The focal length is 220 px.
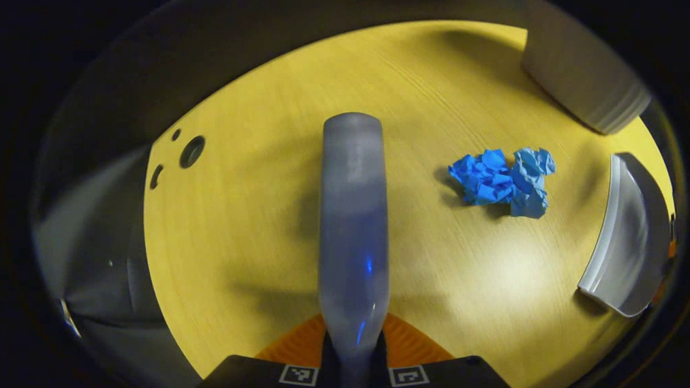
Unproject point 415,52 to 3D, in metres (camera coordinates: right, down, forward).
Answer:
(0.086, -0.211, 0.214)

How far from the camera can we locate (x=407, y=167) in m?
0.16

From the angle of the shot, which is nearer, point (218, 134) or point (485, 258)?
point (485, 258)

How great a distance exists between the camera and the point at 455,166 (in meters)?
0.14

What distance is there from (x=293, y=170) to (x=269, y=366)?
159 millimetres

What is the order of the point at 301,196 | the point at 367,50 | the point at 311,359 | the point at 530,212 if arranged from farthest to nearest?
the point at 367,50, the point at 301,196, the point at 530,212, the point at 311,359

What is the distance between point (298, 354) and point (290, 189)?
5.33 inches

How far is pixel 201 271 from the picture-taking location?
168 millimetres

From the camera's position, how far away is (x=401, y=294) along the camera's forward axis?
126 mm

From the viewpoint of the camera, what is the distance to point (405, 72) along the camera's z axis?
200 mm

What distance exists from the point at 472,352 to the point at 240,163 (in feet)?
0.91

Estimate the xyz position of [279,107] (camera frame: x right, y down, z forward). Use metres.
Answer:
(-0.073, -0.109, 0.216)

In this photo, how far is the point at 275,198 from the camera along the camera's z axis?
0.575 feet

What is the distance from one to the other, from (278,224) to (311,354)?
0.375 feet

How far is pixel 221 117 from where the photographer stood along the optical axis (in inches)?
9.60

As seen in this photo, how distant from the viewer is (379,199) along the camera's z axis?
0.11 m

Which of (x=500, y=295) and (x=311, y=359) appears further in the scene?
(x=500, y=295)

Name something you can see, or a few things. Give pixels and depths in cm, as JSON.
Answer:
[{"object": "broom", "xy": [354, 223], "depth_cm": 9.9}, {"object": "desktop", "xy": [247, 236], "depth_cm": 16.9}, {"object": "trash", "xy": [501, 181], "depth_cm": 11.5}]
